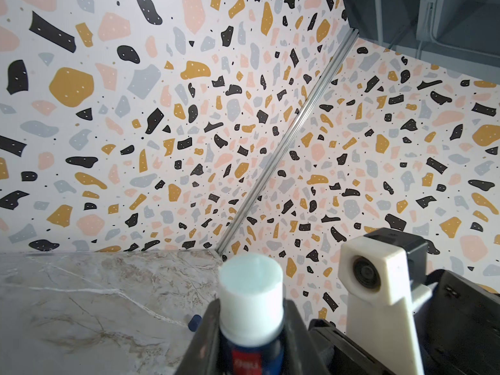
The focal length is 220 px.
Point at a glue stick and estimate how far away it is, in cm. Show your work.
Pixel: (251, 273)
Edges: (219, 314), (283, 313)
Size in pixels = sqrt((283 - 219)^2 + (314 - 313)^2) = 64 px
True size ≈ 2.1 cm
Distance from the camera = focal length * true size / size in pixels = 220 * 2.1 / 64 = 7.2 cm
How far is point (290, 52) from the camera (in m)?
0.66
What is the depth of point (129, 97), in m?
0.44
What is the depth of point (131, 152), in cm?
49.8
